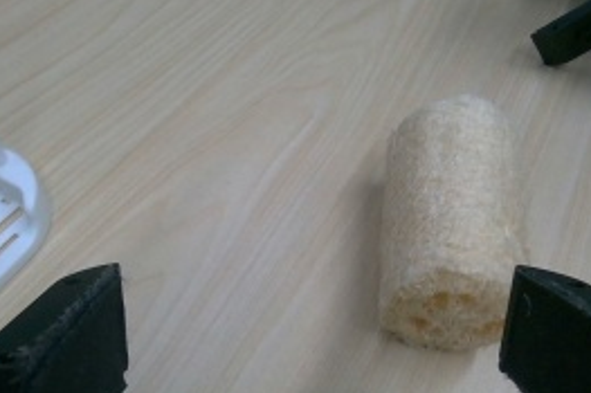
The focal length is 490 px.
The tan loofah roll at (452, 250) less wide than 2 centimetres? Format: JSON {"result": false}
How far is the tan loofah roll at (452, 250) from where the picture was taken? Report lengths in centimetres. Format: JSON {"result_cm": 14.3}
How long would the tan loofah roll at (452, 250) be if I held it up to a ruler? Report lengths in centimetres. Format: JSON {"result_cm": 8.9}
